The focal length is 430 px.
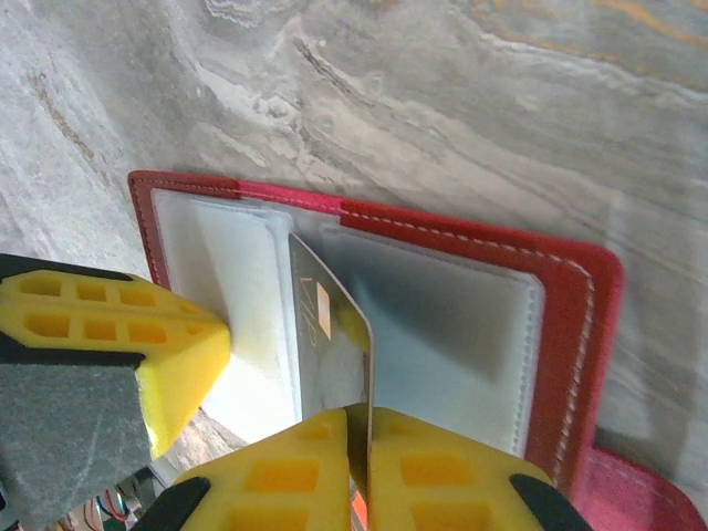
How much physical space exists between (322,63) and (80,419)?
0.104 metres

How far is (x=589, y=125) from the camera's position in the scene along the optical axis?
67 millimetres

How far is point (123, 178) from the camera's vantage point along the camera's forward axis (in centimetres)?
18.4

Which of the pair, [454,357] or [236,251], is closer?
[454,357]

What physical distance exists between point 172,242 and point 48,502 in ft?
0.285

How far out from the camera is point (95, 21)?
0.157 metres

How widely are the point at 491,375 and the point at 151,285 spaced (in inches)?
4.46

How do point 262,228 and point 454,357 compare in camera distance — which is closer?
point 454,357

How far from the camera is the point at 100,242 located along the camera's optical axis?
0.746 ft

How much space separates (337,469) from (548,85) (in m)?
0.069

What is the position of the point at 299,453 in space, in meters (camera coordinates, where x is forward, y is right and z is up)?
(0.072, -0.009, -0.031)

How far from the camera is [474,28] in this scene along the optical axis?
73 mm

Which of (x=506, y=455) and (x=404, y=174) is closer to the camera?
(x=506, y=455)

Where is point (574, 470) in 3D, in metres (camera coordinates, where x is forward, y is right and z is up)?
(0.084, 0.043, -0.040)

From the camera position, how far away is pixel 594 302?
0.072 metres

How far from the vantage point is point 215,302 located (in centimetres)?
15.2

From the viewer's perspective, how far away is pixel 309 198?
110 mm

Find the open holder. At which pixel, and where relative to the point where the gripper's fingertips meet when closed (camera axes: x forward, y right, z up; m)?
[574, 333], offset (-0.018, 0.037, 0.024)
